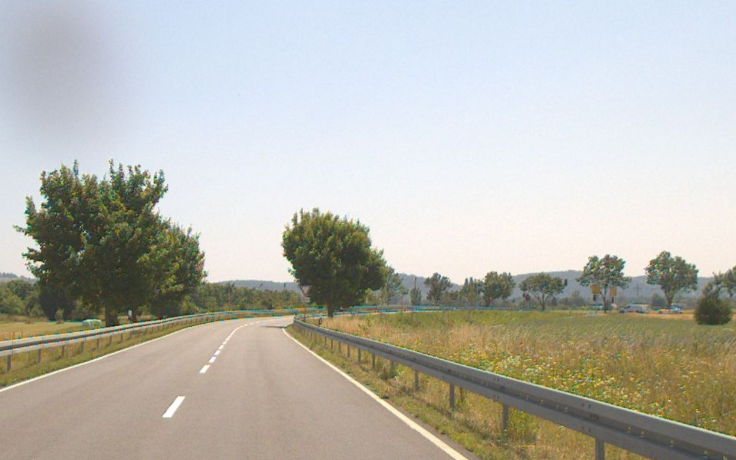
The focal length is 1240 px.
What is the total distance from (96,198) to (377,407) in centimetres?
5527

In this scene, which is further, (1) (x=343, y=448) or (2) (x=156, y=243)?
(2) (x=156, y=243)

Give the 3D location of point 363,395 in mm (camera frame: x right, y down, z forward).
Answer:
(-88, 2764, 21746)

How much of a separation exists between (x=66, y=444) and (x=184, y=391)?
8406 mm

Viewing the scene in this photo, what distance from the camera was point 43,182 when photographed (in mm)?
71395

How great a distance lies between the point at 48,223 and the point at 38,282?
13.3 feet

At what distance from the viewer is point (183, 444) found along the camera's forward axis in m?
13.8

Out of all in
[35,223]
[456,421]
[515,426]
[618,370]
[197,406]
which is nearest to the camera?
[515,426]

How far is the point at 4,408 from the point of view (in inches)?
704

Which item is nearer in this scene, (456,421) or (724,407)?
(724,407)

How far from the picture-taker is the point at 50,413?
17.3 m

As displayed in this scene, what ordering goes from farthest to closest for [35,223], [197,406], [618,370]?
[35,223], [618,370], [197,406]

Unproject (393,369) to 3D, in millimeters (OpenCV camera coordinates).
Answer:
(542, 2836, 26587)

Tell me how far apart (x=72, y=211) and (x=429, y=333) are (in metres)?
40.3

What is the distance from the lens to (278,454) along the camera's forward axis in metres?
12.9

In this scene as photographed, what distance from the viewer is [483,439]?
560 inches

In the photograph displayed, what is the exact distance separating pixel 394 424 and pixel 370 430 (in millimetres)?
788

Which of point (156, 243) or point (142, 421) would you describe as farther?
point (156, 243)

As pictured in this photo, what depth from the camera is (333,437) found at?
1481cm

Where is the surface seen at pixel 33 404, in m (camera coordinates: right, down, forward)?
(-5.20, 2.57, 18.93)

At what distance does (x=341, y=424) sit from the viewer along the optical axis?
639 inches

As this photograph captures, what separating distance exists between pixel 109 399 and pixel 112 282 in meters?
52.4

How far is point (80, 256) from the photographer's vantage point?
69.3 meters
